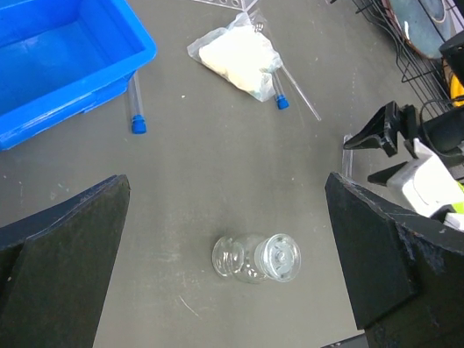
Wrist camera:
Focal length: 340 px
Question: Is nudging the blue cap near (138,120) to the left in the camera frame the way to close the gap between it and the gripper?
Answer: no

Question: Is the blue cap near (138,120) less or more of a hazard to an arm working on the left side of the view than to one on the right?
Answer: more

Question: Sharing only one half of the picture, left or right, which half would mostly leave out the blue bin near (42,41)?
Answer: right

